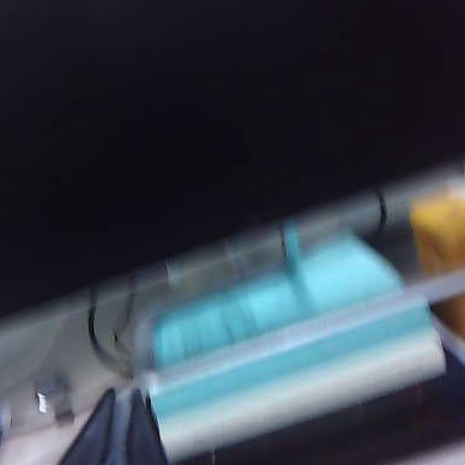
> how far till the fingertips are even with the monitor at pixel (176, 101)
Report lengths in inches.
15.0 inches
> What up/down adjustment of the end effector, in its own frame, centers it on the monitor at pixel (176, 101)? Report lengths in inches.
down by 4.2 inches
